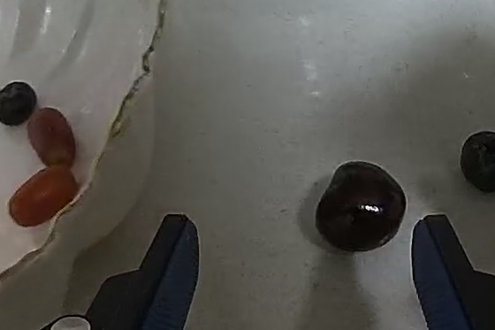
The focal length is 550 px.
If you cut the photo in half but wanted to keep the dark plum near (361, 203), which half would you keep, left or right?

right

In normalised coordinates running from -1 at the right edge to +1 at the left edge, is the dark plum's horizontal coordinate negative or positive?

negative

